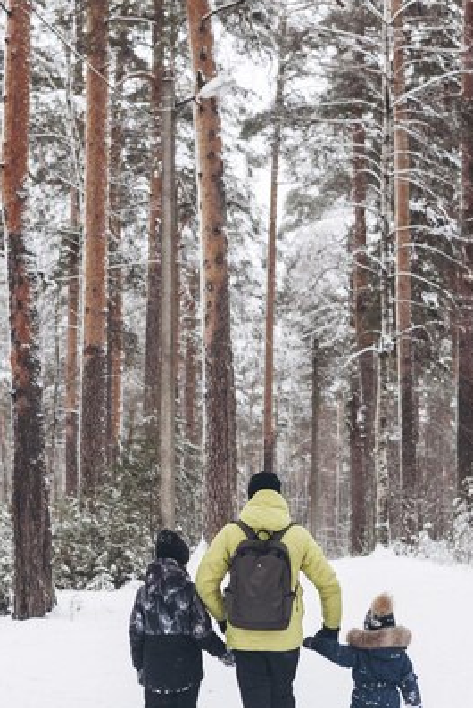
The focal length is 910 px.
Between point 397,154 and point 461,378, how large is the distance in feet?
15.7

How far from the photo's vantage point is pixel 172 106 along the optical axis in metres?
10.6

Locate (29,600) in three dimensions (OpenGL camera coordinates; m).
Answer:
(-2.42, -2.87, -10.44)

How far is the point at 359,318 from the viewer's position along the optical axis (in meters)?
20.1

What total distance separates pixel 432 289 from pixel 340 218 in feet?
14.8

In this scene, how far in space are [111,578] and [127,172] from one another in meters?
12.6

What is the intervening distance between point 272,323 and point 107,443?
5954 mm

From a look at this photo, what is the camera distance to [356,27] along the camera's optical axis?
56.2ft

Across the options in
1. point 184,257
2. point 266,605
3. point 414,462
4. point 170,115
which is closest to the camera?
point 266,605

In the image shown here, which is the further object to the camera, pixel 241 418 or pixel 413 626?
pixel 241 418

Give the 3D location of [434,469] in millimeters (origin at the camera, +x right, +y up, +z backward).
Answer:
(9277, -5446, -42493)

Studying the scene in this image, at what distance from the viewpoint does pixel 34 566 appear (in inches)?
413

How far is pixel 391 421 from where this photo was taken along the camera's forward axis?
13709 millimetres

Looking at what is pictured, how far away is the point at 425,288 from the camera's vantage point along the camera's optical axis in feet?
65.0

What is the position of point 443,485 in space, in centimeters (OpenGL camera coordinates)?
(969, -619, -4243)

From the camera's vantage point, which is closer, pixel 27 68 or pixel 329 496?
pixel 27 68

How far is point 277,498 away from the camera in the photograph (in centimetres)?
581

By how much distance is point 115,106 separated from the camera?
20243 millimetres

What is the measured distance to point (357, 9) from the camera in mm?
16591

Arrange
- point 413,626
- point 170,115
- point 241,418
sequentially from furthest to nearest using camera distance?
point 241,418 > point 170,115 > point 413,626

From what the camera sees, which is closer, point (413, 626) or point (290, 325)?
point (413, 626)

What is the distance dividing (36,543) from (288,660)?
18.4 feet

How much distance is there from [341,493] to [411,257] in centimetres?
4392
